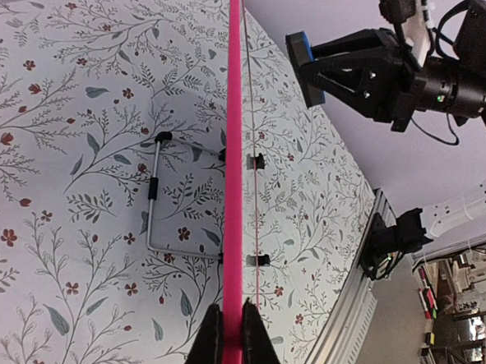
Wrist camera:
Input: How much should the claw move across and up or down to aim at the pink strip at (232, 278)?
Output: Right 0.0in, up 0.8in.
